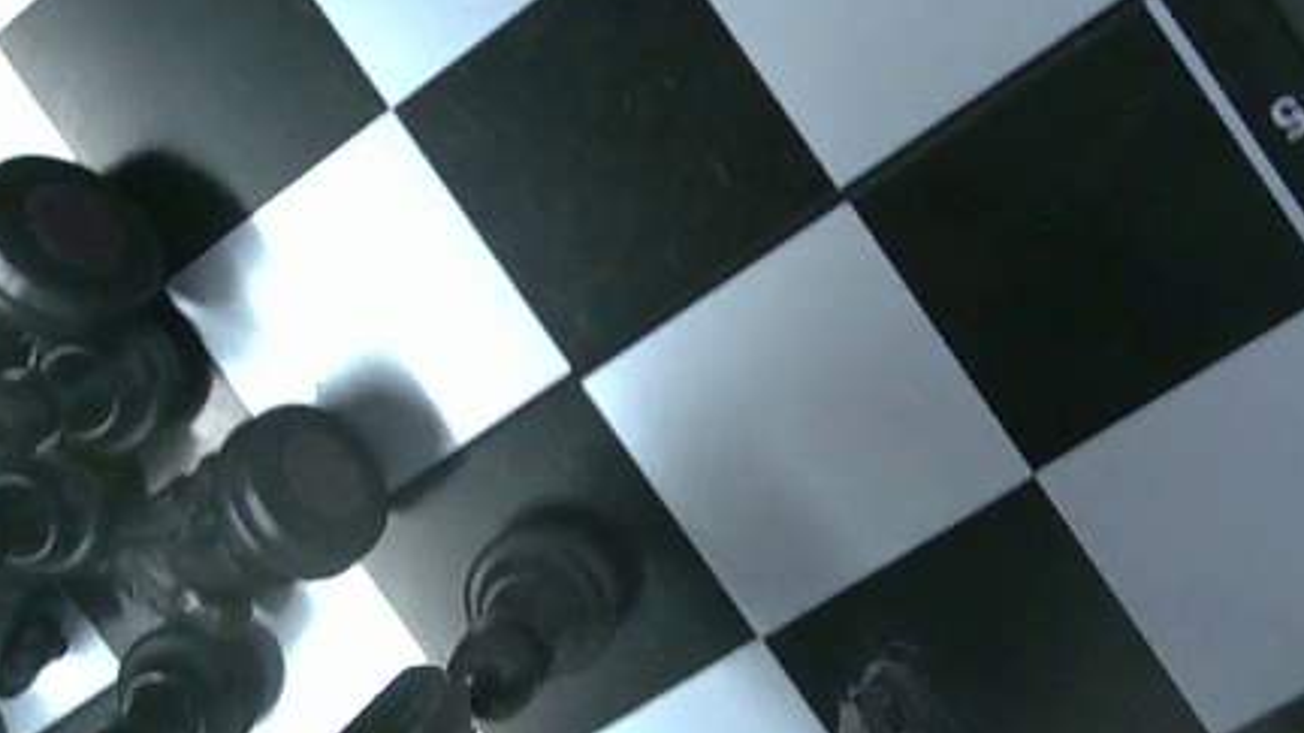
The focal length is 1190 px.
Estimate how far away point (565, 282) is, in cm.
11.7
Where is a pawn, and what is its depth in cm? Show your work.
Position in the image: (550, 592)
Opposite edges: (489, 545), (574, 670)
Size in the image = sqrt((574 - 489)**2 + (670 - 545)**2) = 151 px
Actual size ~ 1.5 cm
Distance = focal length * actual size / size in the image = 1190 * 1.5 / 151 = 11.8 cm
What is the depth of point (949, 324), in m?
0.112
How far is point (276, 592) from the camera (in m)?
0.127
